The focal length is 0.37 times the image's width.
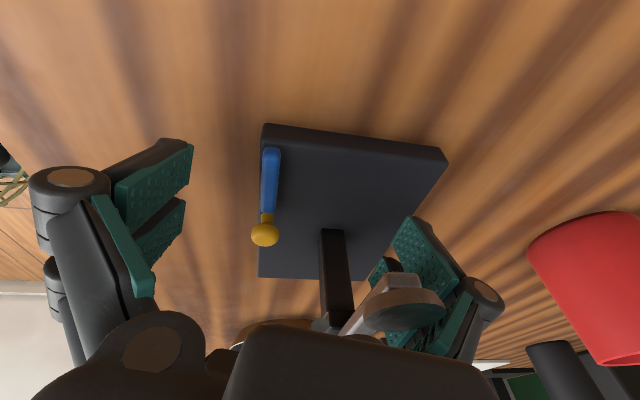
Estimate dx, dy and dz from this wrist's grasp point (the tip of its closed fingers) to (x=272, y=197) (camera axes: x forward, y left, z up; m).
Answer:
(0.010, 0.014, 0.014)

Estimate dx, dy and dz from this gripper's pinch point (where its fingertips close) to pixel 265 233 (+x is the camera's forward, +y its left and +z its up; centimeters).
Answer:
(0.6, 1.7, -0.6)

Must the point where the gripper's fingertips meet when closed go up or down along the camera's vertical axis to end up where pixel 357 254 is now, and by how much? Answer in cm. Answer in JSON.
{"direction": "down", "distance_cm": 3.4}

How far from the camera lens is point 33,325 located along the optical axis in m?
1.687

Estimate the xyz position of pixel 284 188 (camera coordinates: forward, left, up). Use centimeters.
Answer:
(15.5, 2.2, 0.7)

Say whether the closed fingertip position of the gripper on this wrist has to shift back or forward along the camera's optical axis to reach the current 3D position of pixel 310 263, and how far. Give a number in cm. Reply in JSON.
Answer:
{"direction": "forward", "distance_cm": 9.2}

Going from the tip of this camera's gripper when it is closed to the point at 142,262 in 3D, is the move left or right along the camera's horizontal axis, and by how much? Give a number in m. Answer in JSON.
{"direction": "left", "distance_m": 0.025}

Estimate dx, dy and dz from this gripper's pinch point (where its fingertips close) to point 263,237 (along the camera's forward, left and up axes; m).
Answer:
(0.007, 0.018, -0.008)

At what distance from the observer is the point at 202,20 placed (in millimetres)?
105

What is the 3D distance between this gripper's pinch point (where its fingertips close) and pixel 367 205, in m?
0.059

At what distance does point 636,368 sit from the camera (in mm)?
662

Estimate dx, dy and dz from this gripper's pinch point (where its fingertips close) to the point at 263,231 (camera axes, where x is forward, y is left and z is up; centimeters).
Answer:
(0.6, 1.8, -0.5)

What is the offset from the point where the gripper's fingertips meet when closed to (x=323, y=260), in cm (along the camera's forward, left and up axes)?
(3.5, -1.6, -2.8)

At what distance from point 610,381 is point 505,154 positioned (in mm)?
927

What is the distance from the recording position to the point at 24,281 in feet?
5.942

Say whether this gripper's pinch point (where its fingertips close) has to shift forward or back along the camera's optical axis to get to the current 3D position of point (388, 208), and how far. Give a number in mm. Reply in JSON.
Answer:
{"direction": "forward", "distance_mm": 40}

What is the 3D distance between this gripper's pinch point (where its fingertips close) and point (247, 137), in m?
0.059

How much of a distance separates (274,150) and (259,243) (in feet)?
0.180

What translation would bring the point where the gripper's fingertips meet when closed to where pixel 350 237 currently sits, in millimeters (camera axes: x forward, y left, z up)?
(64, -37, -17)
